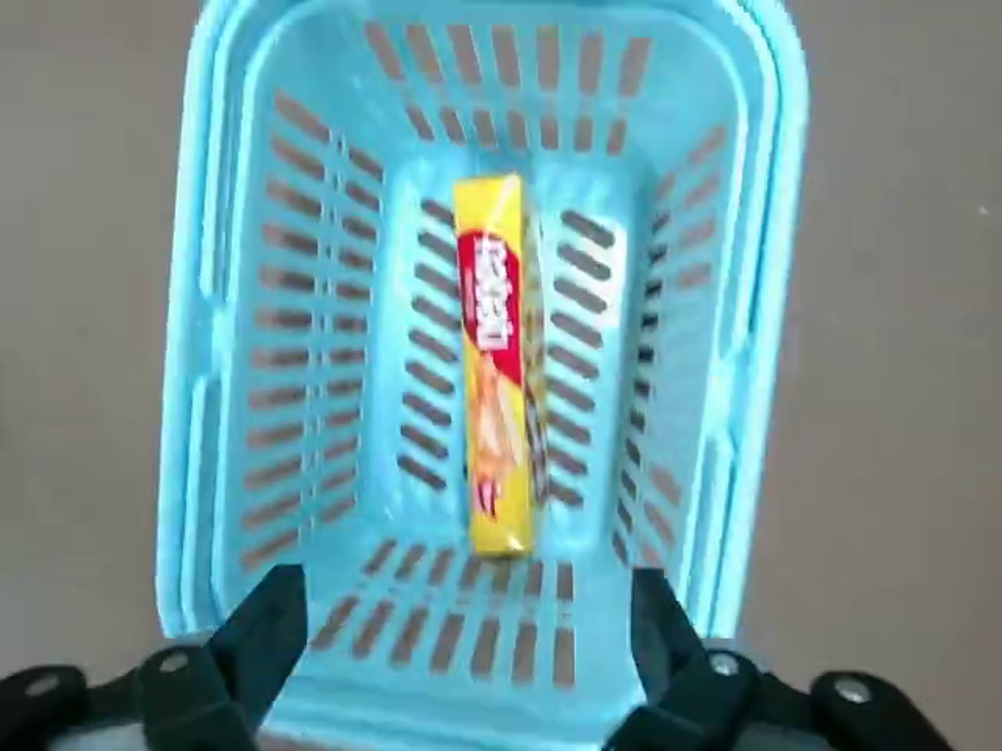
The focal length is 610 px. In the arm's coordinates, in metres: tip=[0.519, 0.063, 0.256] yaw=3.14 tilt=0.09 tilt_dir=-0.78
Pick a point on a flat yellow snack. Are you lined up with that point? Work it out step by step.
Flat yellow snack: pixel (493, 384)
Going straight down, the gripper lands at: (511, 461)
Error right in the picture: about -0.009 m
Error up in the picture: about 0.040 m
Picture right, in the arm's axes = (cos(yaw), sin(yaw)) = (cos(3.14), sin(3.14)) = (-1.000, 0.002)
Picture up, in the arm's axes = (-sin(yaw), cos(yaw)) = (-0.002, -1.000)
Move = error right * picture right + error up * picture up = -0.009 * (-1.000, 0.002) + 0.040 * (-0.002, -1.000) = (0.009, -0.040) m
Target = tip + move = (0.519, 0.063) + (0.009, -0.040) = (0.528, 0.023) m
Length of the move = sqrt(0.009^2 + (-0.040)^2) = 0.041 m
Lined up (within 0.02 m)? 0.041 >= 0.02, so no
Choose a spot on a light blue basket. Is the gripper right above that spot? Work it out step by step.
Light blue basket: pixel (235, 313)
Going straight down, the gripper lands at: (511, 461)
Error right in the picture: about -0.113 m
Error up in the picture: about 0.074 m
Picture right, in the arm's axes = (cos(yaw), sin(yaw)) = (cos(3.14), sin(3.14)) = (-1.000, 0.002)
Picture up, in the arm's axes = (-sin(yaw), cos(yaw)) = (-0.002, -1.000)
Move = error right * picture right + error up * picture up = -0.113 * (-1.000, 0.002) + 0.074 * (-0.002, -1.000) = (0.113, -0.074) m
Target = tip + move = (0.519, 0.063) + (0.113, -0.074) = (0.632, -0.011) m
Length of the move = sqrt(0.113^2 + (-0.074)^2) = 0.135 m
Lined up (within 0.02 m)? 0.135 >= 0.02, so no
